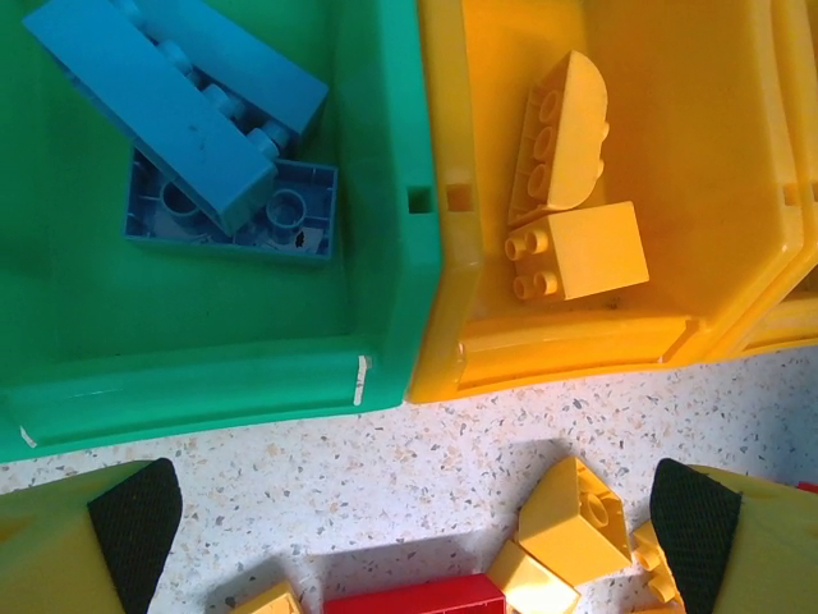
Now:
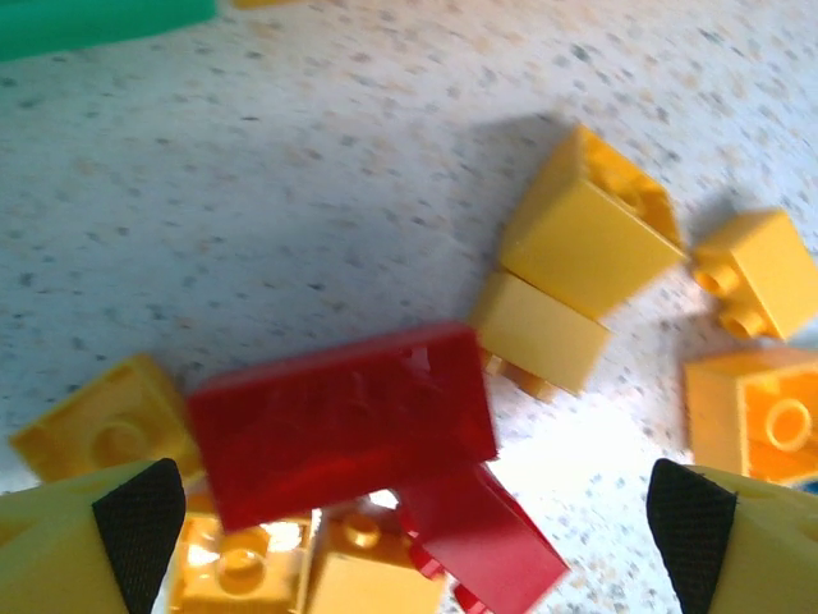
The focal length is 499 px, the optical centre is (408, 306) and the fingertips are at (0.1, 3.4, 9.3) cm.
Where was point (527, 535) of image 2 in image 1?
out of view
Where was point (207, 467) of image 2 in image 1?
out of view
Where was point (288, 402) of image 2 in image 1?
out of view
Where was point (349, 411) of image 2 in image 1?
out of view
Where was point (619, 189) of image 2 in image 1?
[592, 504]
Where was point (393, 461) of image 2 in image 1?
out of view
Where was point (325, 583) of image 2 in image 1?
out of view
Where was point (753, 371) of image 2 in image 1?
out of view
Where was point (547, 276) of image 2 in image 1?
[546, 555]
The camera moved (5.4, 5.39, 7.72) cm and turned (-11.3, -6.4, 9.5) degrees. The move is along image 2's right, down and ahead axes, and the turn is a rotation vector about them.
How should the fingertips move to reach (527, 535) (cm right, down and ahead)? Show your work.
In image 1: out of view, so can't triangulate
Estimated depth ≈ 11.4 cm
Right of the camera = (x − centre x) × depth / focal length = (527 − 408) × 11.4 / 499 = 2.7 cm
Down from the camera = (y − centre y) × depth / focal length = (535 − 306) × 11.4 / 499 = 5.2 cm
From the fingertips = (right, down, depth) − fingertips = (2.7, 5.2, 11.4) − (0.1, 3.4, 9.3) = (2.6, 1.8, 2.1) cm
Between the fingers? no
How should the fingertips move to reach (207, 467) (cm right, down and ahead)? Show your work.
In image 1: out of view, so can't triangulate
Estimated depth ≈ 10.5 cm
Right of the camera = (x − centre x) × depth / focal length = (207 − 408) × 10.5 / 499 = -4.2 cm
Down from the camera = (y − centre y) × depth / focal length = (467 − 306) × 10.5 / 499 = 3.4 cm
From the fingertips = (right, down, depth) − fingertips = (-4.2, 3.4, 10.5) − (0.1, 3.4, 9.3) = (-4.3, 0.0, 1.2) cm
Between the fingers? maybe
